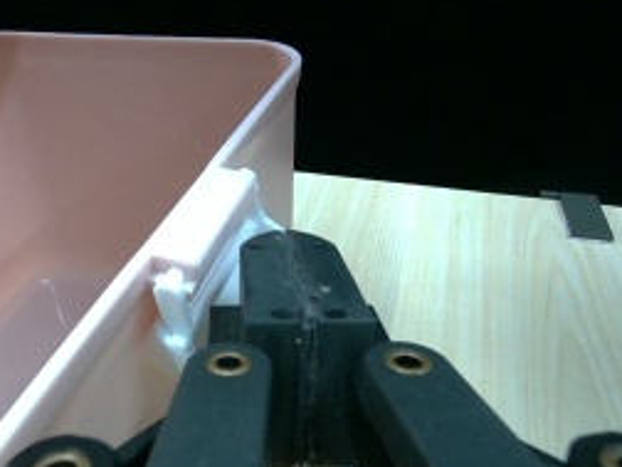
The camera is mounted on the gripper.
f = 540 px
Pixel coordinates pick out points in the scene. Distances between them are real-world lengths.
Prompt: I'd like to know the distance between pixel (438,28) and pixel (102,18). Answer in a sentence.
Response: From pixel (438,28) to pixel (102,18) it is 20.2 in.

Prompt: Find which of pixel (181,213) and pixel (77,75) lies farther from the camera. Answer in a sentence.
Response: From the camera's viewpoint, the farther of pixel (181,213) and pixel (77,75) is pixel (77,75).

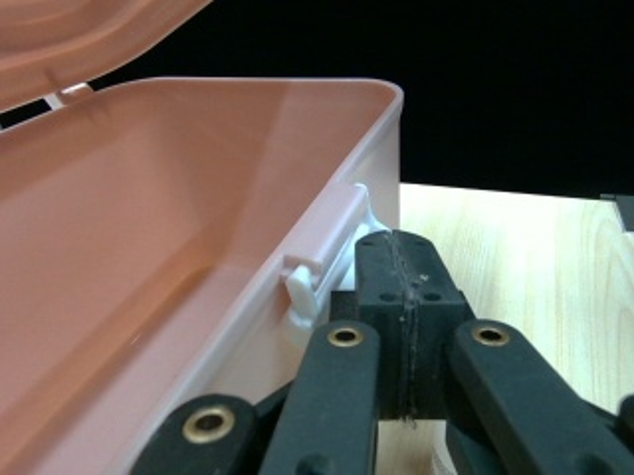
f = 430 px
Prompt: I'd like to know the distance between pixel (377,276) and the white latch at pixel (327,262). Answer in a sentence.
Response: From pixel (377,276) to the white latch at pixel (327,262) it is 0.5 in.

Prompt: Find which of pixel (347,183) and pixel (411,365) lies farther from the camera. Answer in a sentence.
Response: From the camera's viewpoint, the farther of pixel (347,183) and pixel (411,365) is pixel (347,183).

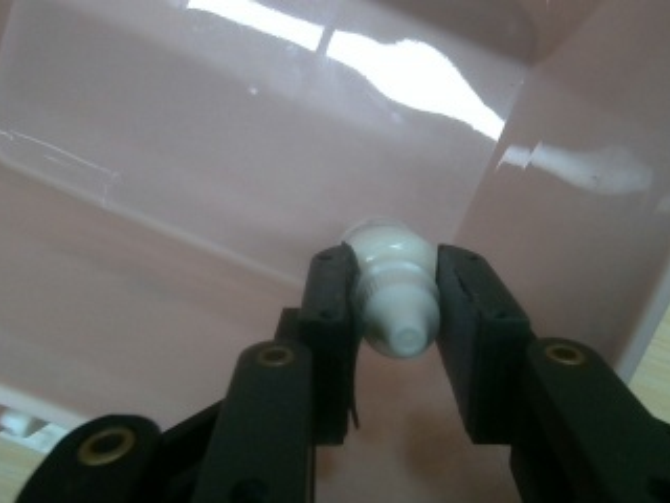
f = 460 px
Prompt: I'd like to know the distance between the small white bottle at pixel (392,277) and pixel (480,426). Answer in a sentence.
Response: From the small white bottle at pixel (392,277) to pixel (480,426) it is 1.4 in.

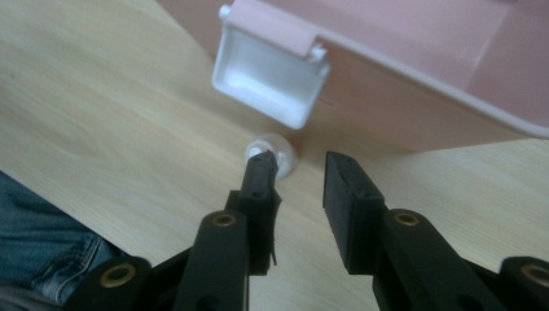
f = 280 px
Prompt: I'd like to know the distance between the latch at pixel (272,78) and pixel (88,70). Answer in a sentence.
Response: From the latch at pixel (272,78) to pixel (88,70) it is 7.8 in.

